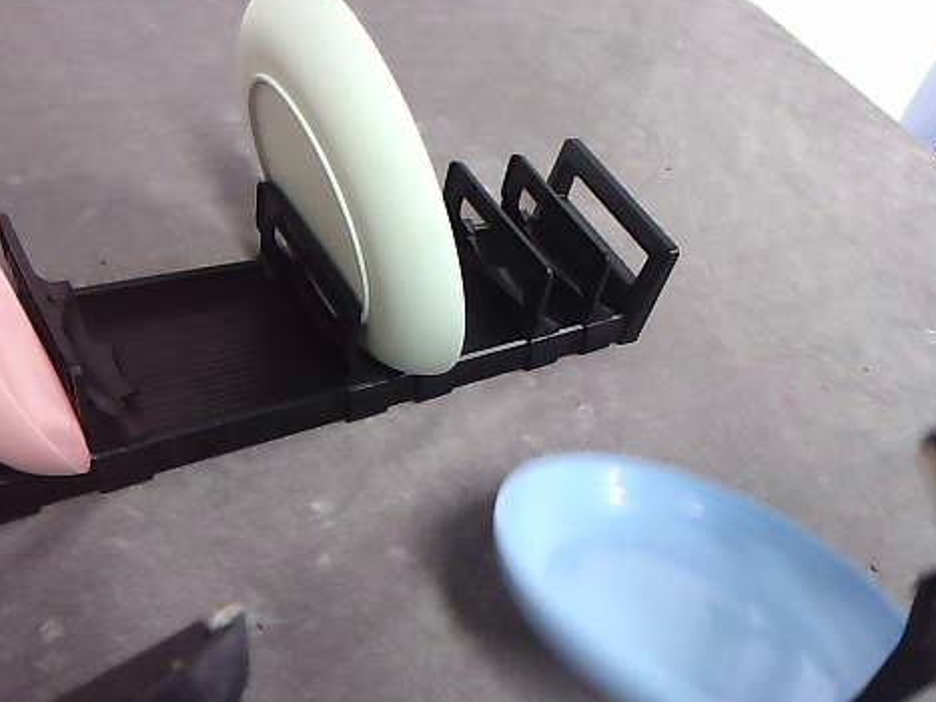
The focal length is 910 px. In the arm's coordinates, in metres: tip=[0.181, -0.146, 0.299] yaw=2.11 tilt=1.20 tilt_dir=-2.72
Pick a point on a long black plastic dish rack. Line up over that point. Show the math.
Long black plastic dish rack: pixel (319, 360)
Spot straight below the gripper: below the picture
Gap right in the picture ≈ -0.085 m
Gap up in the picture ≈ 0.318 m
Picture right, in the arm's axes = (cos(yaw), sin(yaw)) = (cos(2.11), sin(2.11)) = (-0.513, 0.858)
Picture up, in the arm's axes = (-sin(yaw), cos(yaw)) = (-0.858, -0.513)
Move = gap right × picture right + gap up × picture up = -0.085 × (-0.513, 0.858) + 0.318 × (-0.858, -0.513) = (-0.229, -0.236) m
New position = tip + move = (0.181, -0.146) + (-0.229, -0.236) = (-0.048, -0.382) m
Distance to move = √((-0.229)² + (-0.236)²) = 0.329 m
Lined up before moving (within 0.02 m)? 0.329 ≥ 0.02, so no
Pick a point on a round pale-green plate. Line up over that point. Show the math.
Round pale-green plate: pixel (355, 167)
Spot straight below the gripper: below the picture
Gap right in the picture ≈ -0.072 m
Gap up in the picture ≈ 0.269 m
Picture right, in the arm's axes = (cos(yaw), sin(yaw)) = (cos(2.11), sin(2.11)) = (-0.513, 0.858)
Picture up, in the arm's axes = (-sin(yaw), cos(yaw)) = (-0.858, -0.513)
Move = gap right × picture right + gap up × picture up = -0.072 × (-0.513, 0.858) + 0.269 × (-0.858, -0.513) = (-0.194, -0.200) m
New position = tip + move = (0.181, -0.146) + (-0.194, -0.200) = (-0.013, -0.346) m
Distance to move = √((-0.194)² + (-0.200)²) = 0.279 m
Lined up before moving (within 0.02 m)? 0.279 ≥ 0.02, so no
